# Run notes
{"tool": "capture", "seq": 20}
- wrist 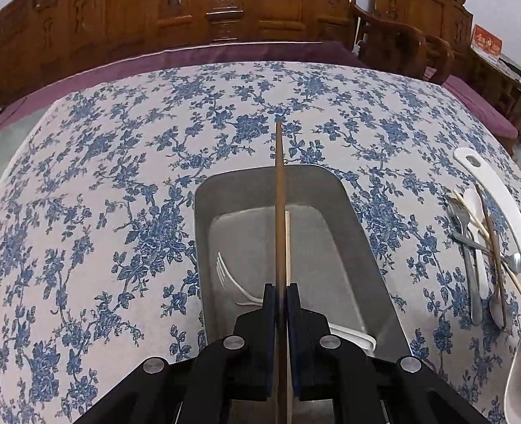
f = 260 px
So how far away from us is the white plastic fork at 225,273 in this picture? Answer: around 21.6 cm
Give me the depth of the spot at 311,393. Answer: around 6.1 cm
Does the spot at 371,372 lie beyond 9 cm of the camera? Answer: no
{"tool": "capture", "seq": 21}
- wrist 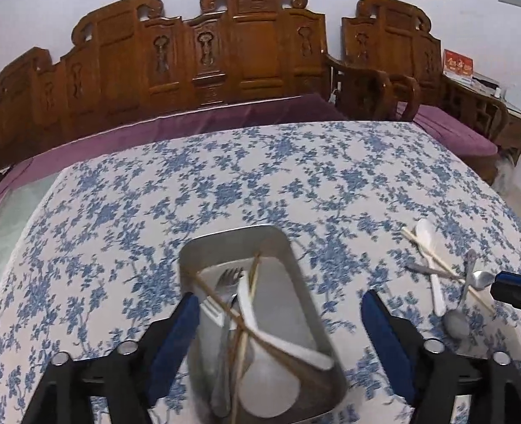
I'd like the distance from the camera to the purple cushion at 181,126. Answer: around 99.5 cm
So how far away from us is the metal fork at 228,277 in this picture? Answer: around 29.7 cm
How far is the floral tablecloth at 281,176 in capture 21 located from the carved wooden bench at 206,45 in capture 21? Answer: around 98.3 cm
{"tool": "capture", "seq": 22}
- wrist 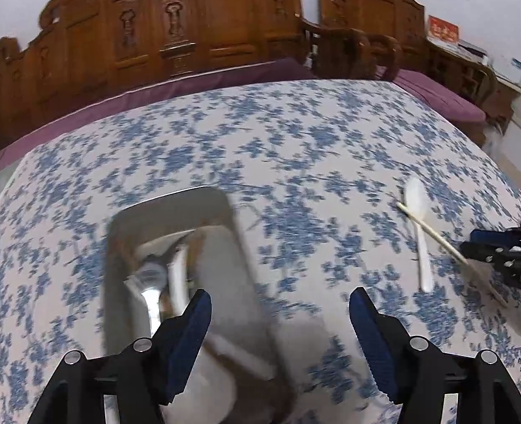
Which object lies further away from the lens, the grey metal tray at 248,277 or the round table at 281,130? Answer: the round table
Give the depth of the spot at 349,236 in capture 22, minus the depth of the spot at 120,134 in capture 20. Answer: -8.1 cm
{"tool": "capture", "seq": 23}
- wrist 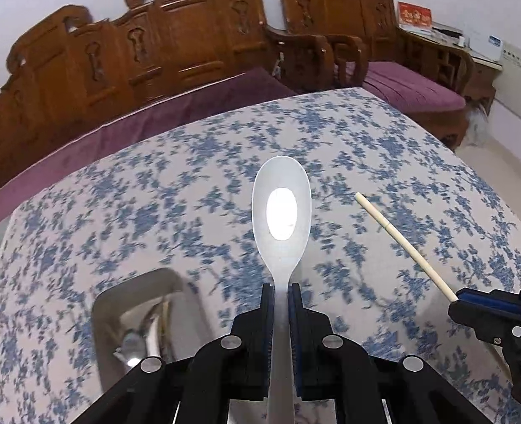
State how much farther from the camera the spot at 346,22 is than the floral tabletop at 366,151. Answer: around 61.6 cm
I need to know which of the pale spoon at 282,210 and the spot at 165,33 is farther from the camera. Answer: the spot at 165,33
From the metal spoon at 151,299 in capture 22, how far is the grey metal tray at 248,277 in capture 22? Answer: around 9.1 cm
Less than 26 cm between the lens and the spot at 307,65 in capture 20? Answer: no
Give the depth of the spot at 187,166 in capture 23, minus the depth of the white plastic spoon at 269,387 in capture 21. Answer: 27.9 cm
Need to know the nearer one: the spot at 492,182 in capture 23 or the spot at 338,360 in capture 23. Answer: the spot at 338,360 in capture 23
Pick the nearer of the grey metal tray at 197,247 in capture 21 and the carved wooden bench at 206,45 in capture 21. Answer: the grey metal tray
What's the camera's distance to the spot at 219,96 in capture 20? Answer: around 40.8 cm
